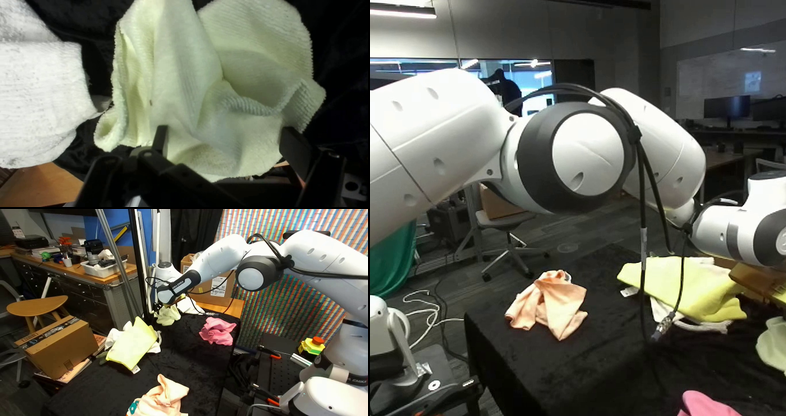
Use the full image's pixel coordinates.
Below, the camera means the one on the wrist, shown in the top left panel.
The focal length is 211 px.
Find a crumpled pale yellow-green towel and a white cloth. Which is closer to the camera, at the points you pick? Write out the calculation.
Crumpled pale yellow-green towel: pixel (187, 68), depth ≈ 14.1 cm
White cloth: pixel (43, 95), depth ≈ 18.0 cm
Comparison: 14.1 < 18.0
Closer: crumpled pale yellow-green towel
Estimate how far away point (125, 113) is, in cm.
14.9
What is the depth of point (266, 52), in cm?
15.8
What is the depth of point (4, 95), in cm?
18.0
